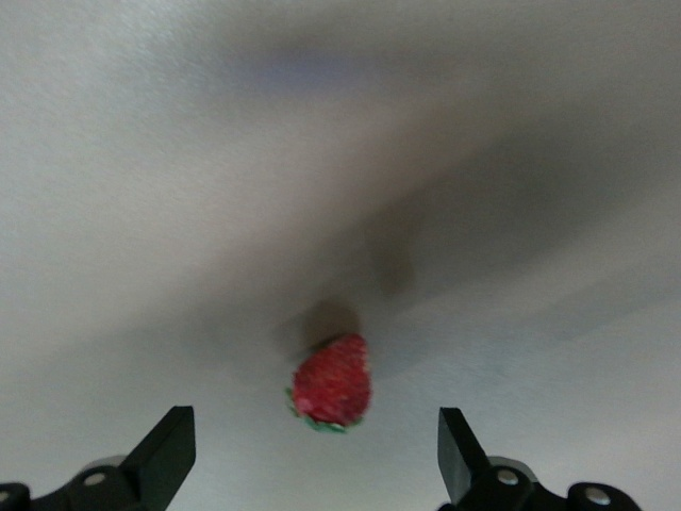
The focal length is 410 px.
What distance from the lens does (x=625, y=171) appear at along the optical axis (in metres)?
0.134

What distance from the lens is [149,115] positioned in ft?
0.398

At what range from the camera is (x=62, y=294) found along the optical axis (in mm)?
150

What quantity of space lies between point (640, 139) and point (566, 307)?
0.065 m

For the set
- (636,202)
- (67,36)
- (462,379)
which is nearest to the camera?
(67,36)

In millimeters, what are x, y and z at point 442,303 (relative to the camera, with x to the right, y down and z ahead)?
(38, 17, 158)

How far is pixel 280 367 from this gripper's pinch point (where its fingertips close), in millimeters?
25

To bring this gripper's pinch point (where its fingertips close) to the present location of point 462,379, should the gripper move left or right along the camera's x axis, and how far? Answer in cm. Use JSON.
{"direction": "right", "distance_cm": 6.2}

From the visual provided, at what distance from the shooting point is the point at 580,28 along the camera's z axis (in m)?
0.113

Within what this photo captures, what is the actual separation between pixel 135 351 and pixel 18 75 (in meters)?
0.102

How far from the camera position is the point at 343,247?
0.475 feet

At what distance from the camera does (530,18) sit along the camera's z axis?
4.40 inches

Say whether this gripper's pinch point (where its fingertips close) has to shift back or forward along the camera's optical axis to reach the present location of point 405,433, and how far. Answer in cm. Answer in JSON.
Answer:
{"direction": "forward", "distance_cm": 3.0}

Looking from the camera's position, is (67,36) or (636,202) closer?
(67,36)

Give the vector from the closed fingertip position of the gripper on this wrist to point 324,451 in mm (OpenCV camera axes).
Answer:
(1, 31, 34)

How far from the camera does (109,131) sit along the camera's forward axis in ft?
0.404

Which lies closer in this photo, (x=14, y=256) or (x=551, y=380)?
(x=14, y=256)

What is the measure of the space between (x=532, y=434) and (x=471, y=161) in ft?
0.468

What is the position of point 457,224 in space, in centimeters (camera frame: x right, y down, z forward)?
(3.9, -1.2, 14.2)

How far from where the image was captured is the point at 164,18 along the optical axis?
109mm

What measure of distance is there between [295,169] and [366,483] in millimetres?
168

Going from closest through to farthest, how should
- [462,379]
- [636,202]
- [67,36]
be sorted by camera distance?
[67,36]
[636,202]
[462,379]

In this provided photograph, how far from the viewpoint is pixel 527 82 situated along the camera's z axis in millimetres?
120

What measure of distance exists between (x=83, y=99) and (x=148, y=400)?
124 mm

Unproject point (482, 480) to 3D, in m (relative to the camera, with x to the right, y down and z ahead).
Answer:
(0.035, 0.056, 0.104)

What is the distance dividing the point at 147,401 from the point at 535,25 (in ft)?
0.653

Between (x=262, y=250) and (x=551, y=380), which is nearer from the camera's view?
(x=262, y=250)
